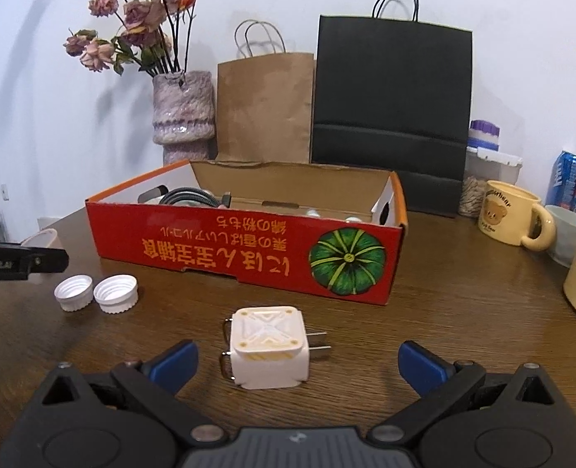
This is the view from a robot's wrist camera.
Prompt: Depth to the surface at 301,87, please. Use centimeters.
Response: 52.4cm

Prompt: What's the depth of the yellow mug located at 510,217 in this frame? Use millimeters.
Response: 362mm

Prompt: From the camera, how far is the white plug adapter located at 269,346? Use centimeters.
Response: 15.6cm

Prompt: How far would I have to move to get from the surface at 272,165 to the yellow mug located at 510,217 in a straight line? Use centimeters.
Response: 36.5cm

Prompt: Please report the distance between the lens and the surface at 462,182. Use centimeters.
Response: 44.3cm

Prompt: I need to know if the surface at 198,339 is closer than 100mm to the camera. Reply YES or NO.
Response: NO

